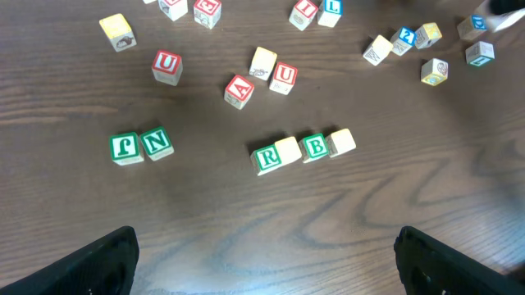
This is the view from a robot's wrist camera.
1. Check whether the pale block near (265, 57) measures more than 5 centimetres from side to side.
No
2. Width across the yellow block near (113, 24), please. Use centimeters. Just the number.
2.9
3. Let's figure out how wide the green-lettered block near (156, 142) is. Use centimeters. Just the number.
2.9
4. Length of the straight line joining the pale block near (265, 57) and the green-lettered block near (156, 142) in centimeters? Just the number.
18.7
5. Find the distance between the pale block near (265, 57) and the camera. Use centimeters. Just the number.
37.6
